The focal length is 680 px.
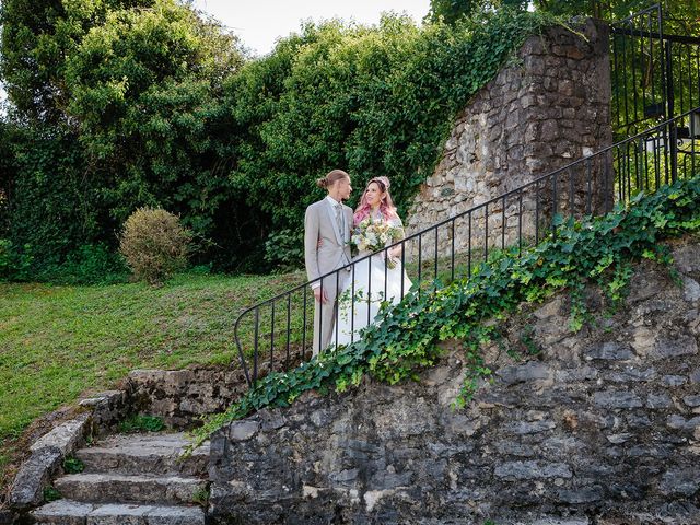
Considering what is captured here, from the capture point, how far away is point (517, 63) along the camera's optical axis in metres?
8.41

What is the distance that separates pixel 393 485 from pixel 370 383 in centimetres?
76

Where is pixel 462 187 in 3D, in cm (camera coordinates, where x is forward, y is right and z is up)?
(934, 153, 102)

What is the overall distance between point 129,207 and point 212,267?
2101mm

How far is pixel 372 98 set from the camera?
10.7 m

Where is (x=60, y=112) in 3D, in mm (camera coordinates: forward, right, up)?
(15383, -6512, 3385)

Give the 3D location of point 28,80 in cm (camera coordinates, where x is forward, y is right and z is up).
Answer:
(1473, -692, 393)

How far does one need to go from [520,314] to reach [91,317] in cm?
660

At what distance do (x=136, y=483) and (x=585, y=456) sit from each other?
344 centimetres

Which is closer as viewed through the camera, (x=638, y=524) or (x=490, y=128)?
(x=638, y=524)

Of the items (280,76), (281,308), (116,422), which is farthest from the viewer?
(280,76)

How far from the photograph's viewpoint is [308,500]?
5.16 m

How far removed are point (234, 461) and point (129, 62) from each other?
35.3 ft

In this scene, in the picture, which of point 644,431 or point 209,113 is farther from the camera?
point 209,113

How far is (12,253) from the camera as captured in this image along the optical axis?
47.5 ft

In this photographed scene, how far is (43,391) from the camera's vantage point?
6910mm

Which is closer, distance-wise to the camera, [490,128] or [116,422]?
[116,422]

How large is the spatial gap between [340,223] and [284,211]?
661cm

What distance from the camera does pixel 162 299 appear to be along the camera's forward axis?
32.6 ft

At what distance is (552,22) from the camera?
8.30 meters

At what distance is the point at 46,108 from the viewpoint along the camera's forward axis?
50.6 ft

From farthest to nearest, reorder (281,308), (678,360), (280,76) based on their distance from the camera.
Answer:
(280,76), (281,308), (678,360)

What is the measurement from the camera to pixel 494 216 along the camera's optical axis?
877 cm
